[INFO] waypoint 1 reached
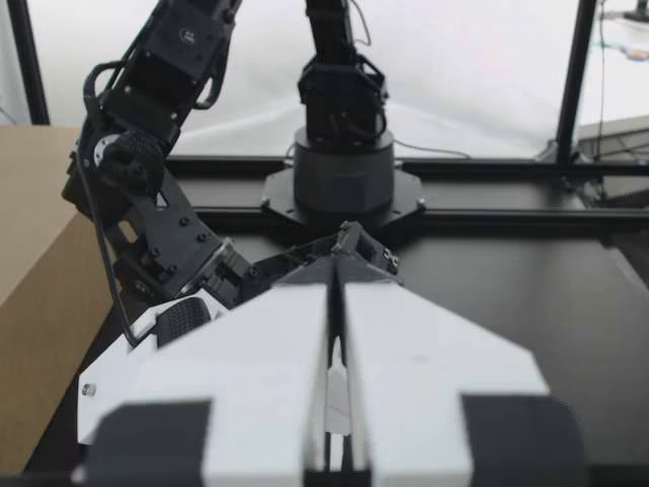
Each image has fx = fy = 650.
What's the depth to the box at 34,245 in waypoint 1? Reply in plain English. Somewhere near 0.483 m.
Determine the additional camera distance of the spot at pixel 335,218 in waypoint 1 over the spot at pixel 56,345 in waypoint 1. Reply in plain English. 0.243 m more distance.
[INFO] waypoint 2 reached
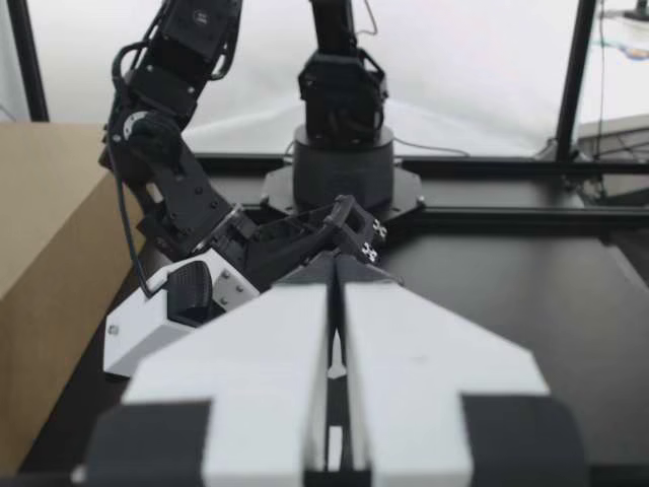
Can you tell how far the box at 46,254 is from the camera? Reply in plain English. It's 0.479 m away.
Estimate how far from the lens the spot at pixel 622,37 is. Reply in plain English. I'd estimate 1.574 m.
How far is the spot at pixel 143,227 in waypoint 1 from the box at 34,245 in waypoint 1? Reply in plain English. The distance is about 0.184 m.
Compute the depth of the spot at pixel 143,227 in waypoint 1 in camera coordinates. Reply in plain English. It's about 0.347 m away.
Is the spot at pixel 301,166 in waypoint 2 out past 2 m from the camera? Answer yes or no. no
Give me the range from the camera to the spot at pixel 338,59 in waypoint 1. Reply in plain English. Maybe 0.630 m.
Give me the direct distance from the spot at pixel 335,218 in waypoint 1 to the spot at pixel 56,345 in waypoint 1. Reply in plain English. I get 0.338 m.
